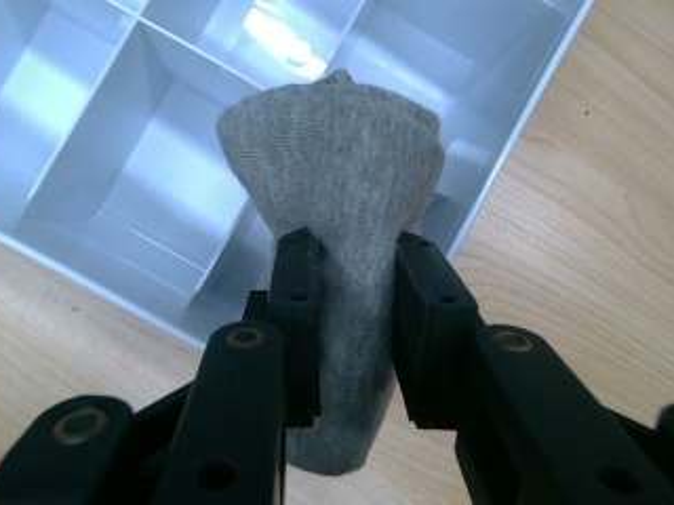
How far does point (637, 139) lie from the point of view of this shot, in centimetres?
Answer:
23.5 cm
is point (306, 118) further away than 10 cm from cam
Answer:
No
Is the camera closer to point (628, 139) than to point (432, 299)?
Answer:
No
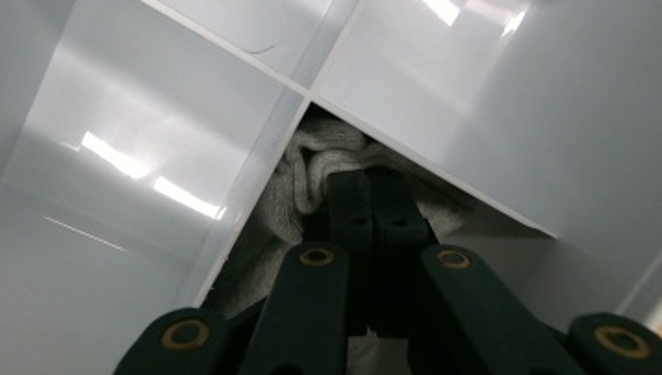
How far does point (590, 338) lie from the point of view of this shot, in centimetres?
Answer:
5.1 cm
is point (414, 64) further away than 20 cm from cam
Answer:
No
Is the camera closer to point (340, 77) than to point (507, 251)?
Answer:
No
